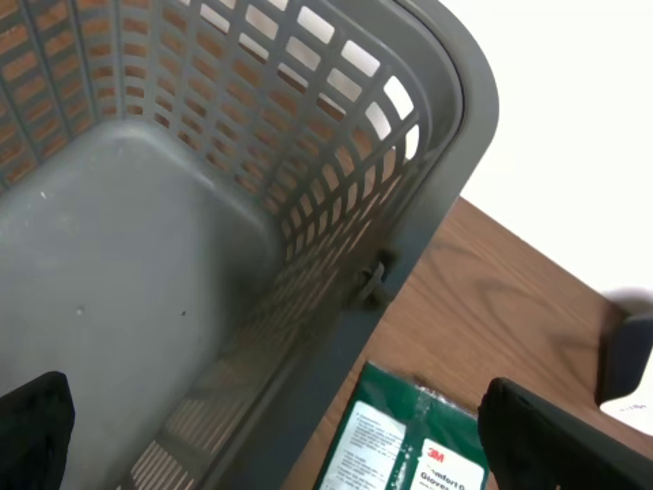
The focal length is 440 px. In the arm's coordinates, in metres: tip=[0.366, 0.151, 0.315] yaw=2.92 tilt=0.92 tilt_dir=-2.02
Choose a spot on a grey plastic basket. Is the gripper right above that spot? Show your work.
Grey plastic basket: at (249, 135)
Where the gripper would land: (173, 433)
Error right in the picture ≈ 0.033 m
Error up in the picture ≈ 0.238 m
Picture right, in the arm's axes = (cos(yaw), sin(yaw)) = (cos(2.92), sin(2.92)) = (-0.976, 0.220)
Picture up, in the arm's axes = (-sin(yaw), cos(yaw)) = (-0.220, -0.976)
Move = error right × picture right + error up × picture up = 0.033 × (-0.976, 0.220) + 0.238 × (-0.220, -0.976) = (-0.085, -0.225) m
Goal = tip + move = (0.366, 0.151) + (-0.085, -0.225) = (0.281, -0.074) m
Distance to move = √((-0.085)² + (-0.225)²) = 0.241 m
Lined up (within 0.02 m)? 0.241 ≥ 0.02, so no
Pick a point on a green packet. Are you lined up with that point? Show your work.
Green packet: at (406, 447)
Where the gripper would land: (173, 433)
Error right in the picture ≈ 0.208 m
Error up in the picture ≈ -0.009 m
Picture right, in the arm's axes = (cos(yaw), sin(yaw)) = (cos(2.92), sin(2.92)) = (-0.976, 0.220)
Picture up, in the arm's axes = (-sin(yaw), cos(yaw)) = (-0.220, -0.976)
Move = error right × picture right + error up × picture up = 0.208 × (-0.976, 0.220) + (-0.009) × (-0.220, -0.976) = (-0.201, 0.055) m
Goal = tip + move = (0.366, 0.151) + (-0.201, 0.055) = (0.165, 0.206) m
Distance to move = √((-0.201)² + 0.055²) = 0.208 m
Lined up (within 0.02 m)? 0.208 ≥ 0.02, so no
